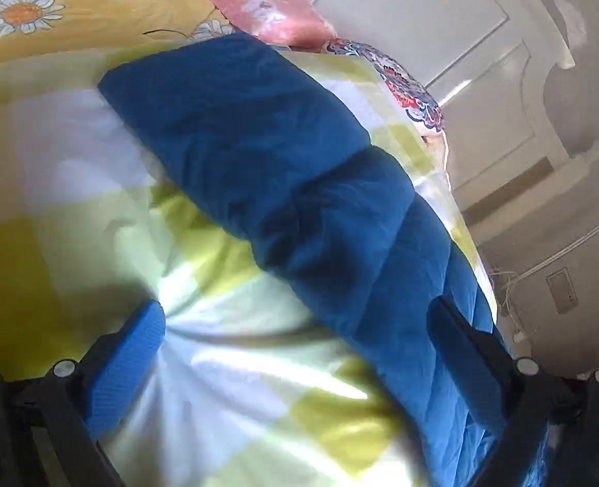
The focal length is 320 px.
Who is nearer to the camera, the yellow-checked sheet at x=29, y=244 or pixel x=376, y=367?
The yellow-checked sheet at x=29, y=244.
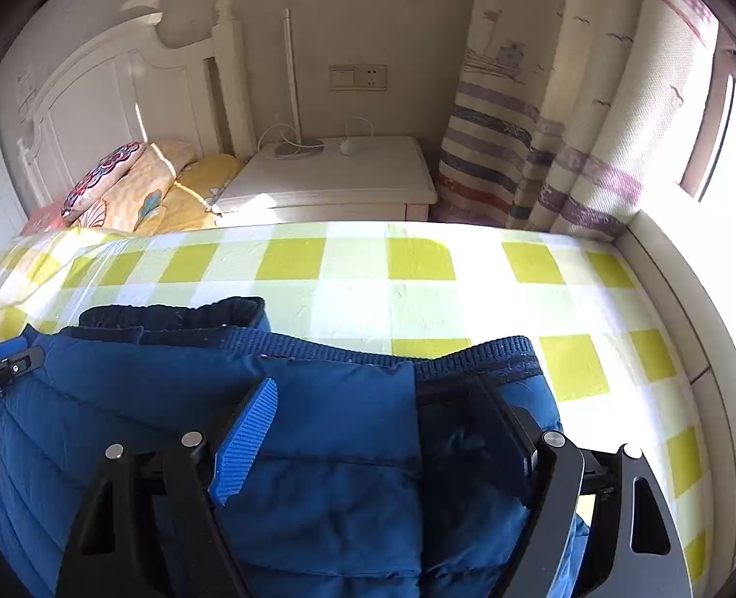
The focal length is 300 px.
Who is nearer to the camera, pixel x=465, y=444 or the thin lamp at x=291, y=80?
Pixel x=465, y=444.
